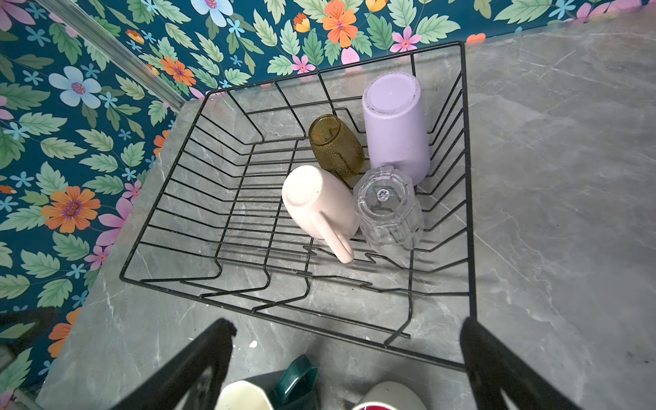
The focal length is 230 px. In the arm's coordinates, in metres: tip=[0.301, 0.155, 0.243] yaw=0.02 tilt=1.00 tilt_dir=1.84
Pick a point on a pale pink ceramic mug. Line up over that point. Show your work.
Pale pink ceramic mug: at (316, 202)
Where the gripper would land: (408, 328)
Gap right in the image ≈ -0.066 m
Gap up in the image ≈ 0.113 m
Image right, in the arm's axes = (cos(yaw), sin(yaw)) = (cos(0.02), sin(0.02)) = (1.000, 0.020)
Image up, in the arm's axes = (-sin(yaw), cos(yaw)) = (-0.020, 1.000)
Move = gap right · image right + gap up · image up = -0.066 · (1.000, 0.020) + 0.113 · (-0.020, 1.000) = (-0.068, 0.112) m
Target = tip + move = (0.301, 0.155) + (-0.068, 0.112) = (0.233, 0.267) m
Distance to move = √((-0.068)² + 0.112²) = 0.131 m
Lined up before the move (within 0.02 m)? 0.131 ≥ 0.02, so no
